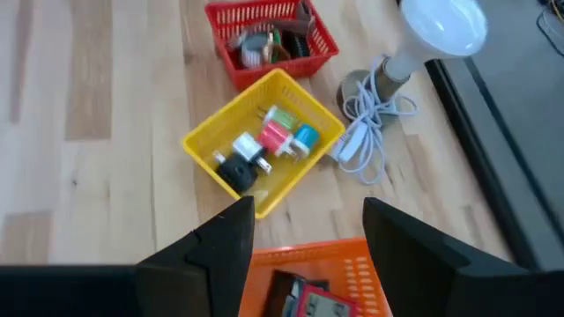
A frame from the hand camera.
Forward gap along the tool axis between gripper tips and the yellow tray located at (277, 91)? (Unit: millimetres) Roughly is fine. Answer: 279 millimeters
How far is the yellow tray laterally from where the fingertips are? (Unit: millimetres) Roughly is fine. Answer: 18 millimeters left
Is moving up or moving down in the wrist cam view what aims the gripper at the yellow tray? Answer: Up
